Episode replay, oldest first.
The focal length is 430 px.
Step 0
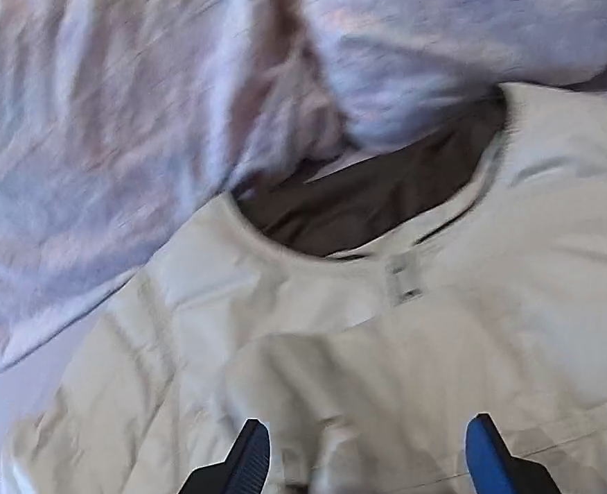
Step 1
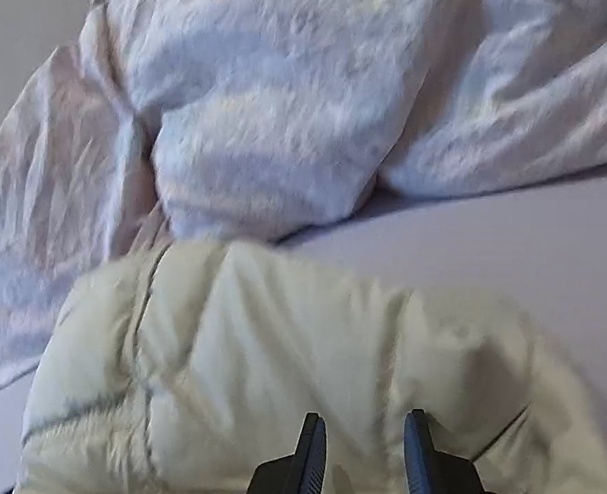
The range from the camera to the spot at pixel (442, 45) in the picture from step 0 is twenty-three centimetres.
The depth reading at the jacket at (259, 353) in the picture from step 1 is thirteen centimetres.
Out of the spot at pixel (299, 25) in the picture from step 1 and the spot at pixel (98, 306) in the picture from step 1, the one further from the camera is the spot at pixel (299, 25) in the picture from step 1.
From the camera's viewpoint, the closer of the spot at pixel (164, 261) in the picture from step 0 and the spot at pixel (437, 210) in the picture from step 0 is the spot at pixel (437, 210) in the picture from step 0.
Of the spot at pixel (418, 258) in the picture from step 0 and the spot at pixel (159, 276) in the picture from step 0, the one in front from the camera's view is the spot at pixel (418, 258) in the picture from step 0.
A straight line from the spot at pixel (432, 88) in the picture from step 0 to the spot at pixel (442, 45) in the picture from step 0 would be three centimetres long.
